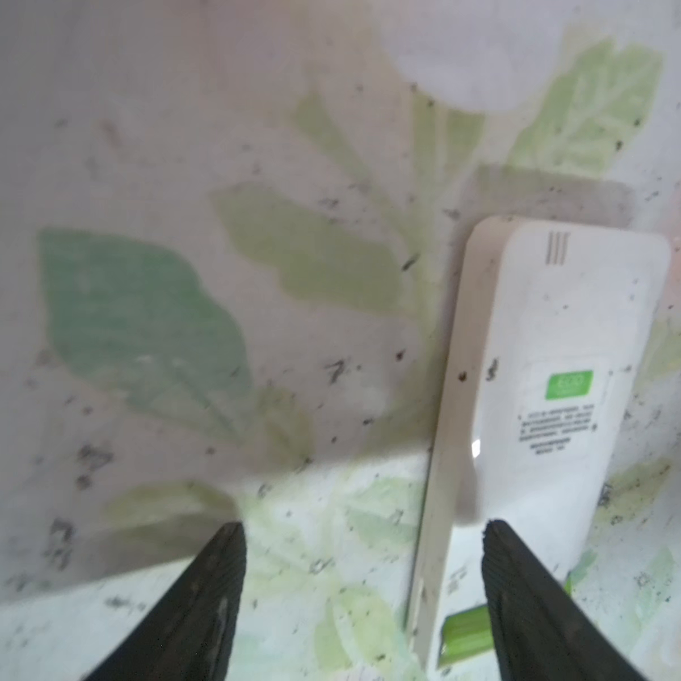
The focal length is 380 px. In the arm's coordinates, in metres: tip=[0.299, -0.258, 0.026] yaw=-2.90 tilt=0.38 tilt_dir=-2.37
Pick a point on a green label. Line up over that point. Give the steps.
Green label: at (571, 384)
Where the gripper would land: (346, 506)
Gap right in the image ≈ 0.055 m
Gap up in the image ≈ 0.035 m
Image right, in the arm's axes = (cos(yaw), sin(yaw)) = (cos(-2.90), sin(-2.90)) = (-0.971, -0.239)
Image up, in the arm's axes = (-sin(yaw), cos(yaw)) = (0.239, -0.971)
Move = gap right × image right + gap up × image up = 0.055 × (-0.971, -0.239) + 0.035 × (0.239, -0.971) = (-0.045, -0.047) m
New position = tip + move = (0.299, -0.258) + (-0.045, -0.047) = (0.254, -0.305) m
Length of the move = √((-0.045)² + (-0.047)²) = 0.065 m
Lined up before moving (within 0.02 m)? 0.065 ≥ 0.02, so no
